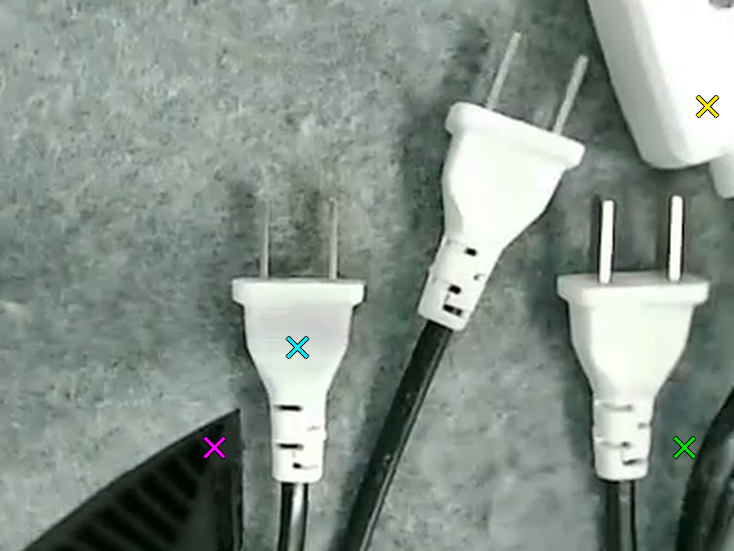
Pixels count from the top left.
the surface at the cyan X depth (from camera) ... 0.16 m.
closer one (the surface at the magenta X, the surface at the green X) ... The surface at the magenta X.
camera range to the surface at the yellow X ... 0.15 m.
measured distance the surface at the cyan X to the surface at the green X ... 0.08 m.
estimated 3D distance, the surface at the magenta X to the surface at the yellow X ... 0.10 m.
